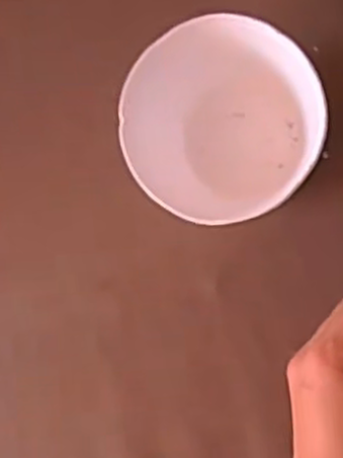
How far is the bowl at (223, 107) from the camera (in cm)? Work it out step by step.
Endpoints: (223, 12), (223, 226)
Real size ~ 13.8 cm
Apparent size = 226 - 12 = 214 px
Focal length ~ 770 px
Depth = focal length * real size / apparent size = 770 * 13.8 / 214 = 49.7 cm
